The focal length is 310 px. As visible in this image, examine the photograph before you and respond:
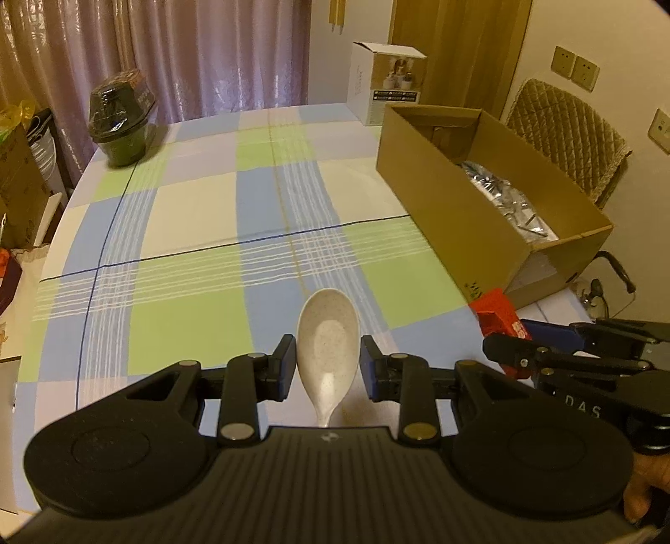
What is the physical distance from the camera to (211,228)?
17.24 inches

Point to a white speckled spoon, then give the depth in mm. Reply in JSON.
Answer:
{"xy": [327, 334], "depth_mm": 176}

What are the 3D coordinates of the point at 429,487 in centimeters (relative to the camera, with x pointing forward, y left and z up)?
(4.7, -1.8, -3.8)

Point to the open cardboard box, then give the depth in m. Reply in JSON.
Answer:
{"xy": [443, 184], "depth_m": 0.352}

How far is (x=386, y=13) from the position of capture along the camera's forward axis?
1.825 ft

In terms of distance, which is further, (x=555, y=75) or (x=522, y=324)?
(x=555, y=75)

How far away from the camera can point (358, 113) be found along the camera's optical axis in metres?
0.654

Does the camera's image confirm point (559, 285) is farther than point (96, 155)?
No

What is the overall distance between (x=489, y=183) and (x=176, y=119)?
1.405 m

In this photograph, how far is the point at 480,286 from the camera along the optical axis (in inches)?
13.10

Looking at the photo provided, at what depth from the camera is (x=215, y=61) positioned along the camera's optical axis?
42.79 inches

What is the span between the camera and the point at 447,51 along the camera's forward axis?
25.28 inches

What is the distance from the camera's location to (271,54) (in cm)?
113.3

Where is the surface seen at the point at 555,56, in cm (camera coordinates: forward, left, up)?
(56.1, -65.2, 65.5)

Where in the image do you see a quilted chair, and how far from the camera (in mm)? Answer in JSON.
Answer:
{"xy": [570, 134], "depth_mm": 601}

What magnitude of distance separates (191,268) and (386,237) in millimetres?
268

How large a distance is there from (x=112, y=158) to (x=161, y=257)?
30.6cm

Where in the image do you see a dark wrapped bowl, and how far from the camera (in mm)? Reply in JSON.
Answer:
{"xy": [121, 120], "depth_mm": 424}

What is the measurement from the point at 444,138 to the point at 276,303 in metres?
0.410

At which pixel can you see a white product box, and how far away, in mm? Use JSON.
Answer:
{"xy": [385, 88], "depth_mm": 568}

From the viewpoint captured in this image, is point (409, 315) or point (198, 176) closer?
point (409, 315)

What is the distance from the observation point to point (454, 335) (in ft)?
1.109
